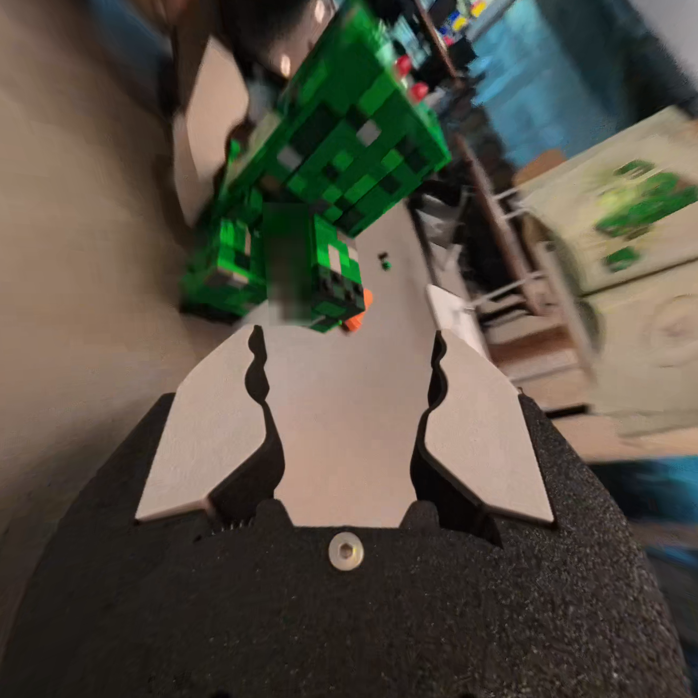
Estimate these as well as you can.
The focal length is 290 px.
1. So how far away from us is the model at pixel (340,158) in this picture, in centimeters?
About 13.4 centimeters.
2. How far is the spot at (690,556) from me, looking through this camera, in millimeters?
About 2324 millimeters.
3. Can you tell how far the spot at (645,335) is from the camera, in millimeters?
About 338 millimeters.
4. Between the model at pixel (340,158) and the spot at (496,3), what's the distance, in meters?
About 6.432 meters.
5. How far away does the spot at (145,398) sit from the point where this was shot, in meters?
About 0.139 meters.
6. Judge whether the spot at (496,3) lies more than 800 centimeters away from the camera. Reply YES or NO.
NO.
